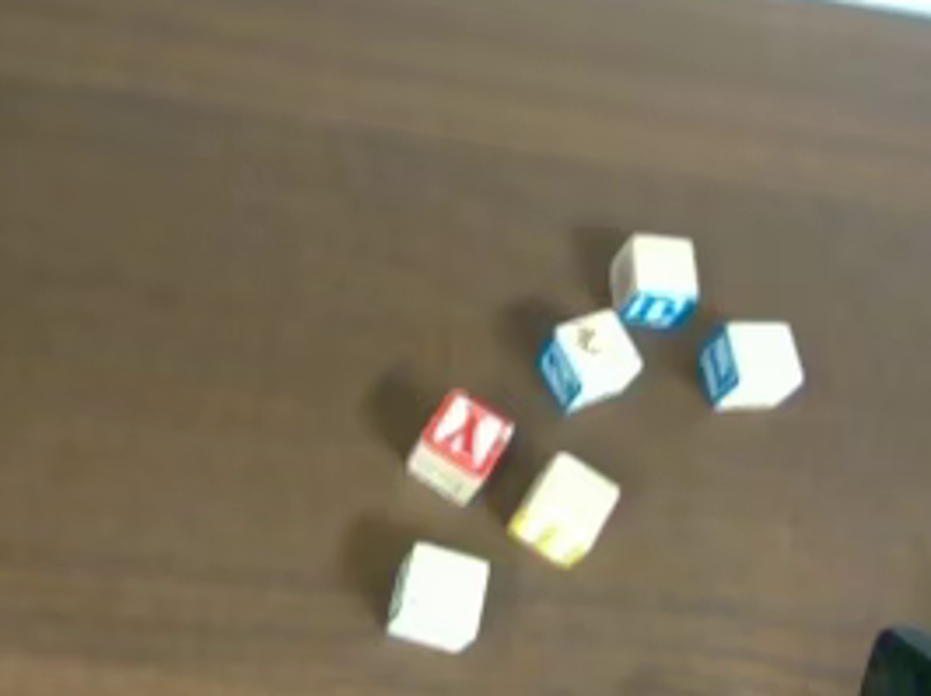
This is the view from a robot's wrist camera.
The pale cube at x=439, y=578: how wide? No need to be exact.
32 mm
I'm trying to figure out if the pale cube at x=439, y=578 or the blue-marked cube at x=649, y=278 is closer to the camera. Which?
The pale cube
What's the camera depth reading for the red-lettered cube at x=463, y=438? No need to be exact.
471 mm
